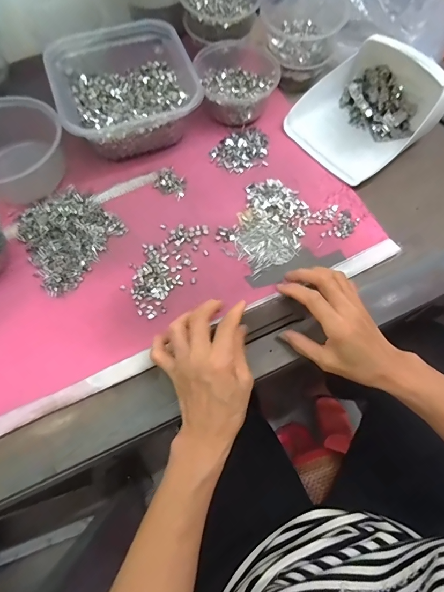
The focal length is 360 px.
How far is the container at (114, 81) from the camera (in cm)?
48.5
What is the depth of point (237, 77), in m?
0.49
